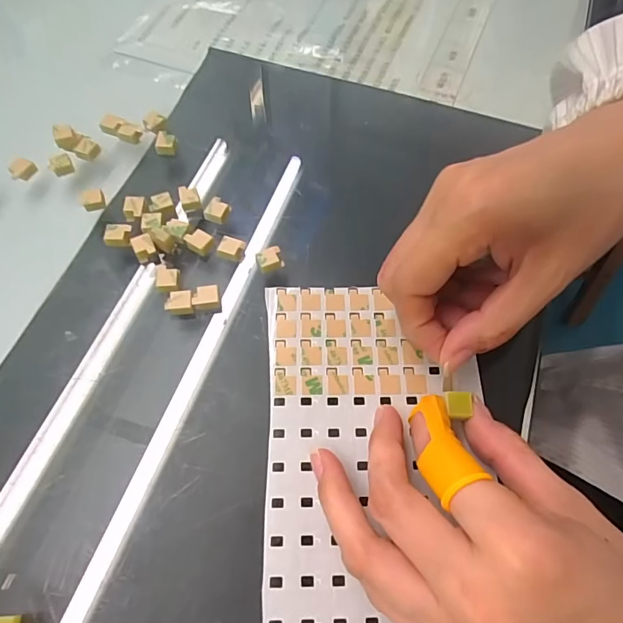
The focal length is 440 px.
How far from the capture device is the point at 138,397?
3.144 feet

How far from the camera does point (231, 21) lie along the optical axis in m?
0.341

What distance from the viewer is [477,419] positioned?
0.176m

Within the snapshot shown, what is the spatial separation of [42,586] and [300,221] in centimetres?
92.7

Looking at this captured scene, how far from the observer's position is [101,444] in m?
0.904

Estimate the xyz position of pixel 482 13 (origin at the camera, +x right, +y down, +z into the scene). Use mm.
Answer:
(126, -214, 348)

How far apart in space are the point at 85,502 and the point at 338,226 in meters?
0.841

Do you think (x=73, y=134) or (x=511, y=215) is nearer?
(x=511, y=215)

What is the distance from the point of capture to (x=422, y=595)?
0.129 metres

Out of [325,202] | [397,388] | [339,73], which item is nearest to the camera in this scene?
[397,388]

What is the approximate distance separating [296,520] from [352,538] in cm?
3.4

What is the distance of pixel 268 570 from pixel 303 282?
3.364ft

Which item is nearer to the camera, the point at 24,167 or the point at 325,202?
the point at 24,167

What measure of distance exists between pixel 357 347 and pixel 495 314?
64 mm

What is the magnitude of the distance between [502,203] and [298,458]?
0.125m

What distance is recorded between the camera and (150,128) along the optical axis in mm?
277

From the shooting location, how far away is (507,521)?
0.404 ft

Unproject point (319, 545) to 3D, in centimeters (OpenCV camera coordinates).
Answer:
(0.3, 9.2, 16.3)

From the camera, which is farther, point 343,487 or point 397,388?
point 397,388

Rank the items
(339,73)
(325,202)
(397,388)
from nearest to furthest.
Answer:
(397,388)
(339,73)
(325,202)

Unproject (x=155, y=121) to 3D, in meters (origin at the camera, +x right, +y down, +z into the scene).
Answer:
(-0.091, -0.109, 0.276)

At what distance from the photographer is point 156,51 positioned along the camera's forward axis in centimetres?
32.5

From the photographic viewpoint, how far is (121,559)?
2.270 ft
